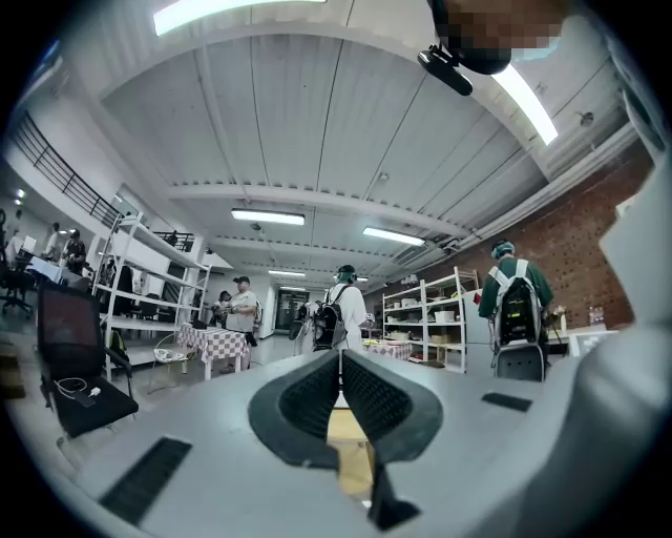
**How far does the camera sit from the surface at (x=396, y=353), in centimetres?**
That's 163.9 cm.

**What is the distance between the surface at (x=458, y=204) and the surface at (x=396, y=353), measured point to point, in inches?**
I get 99.9 in.

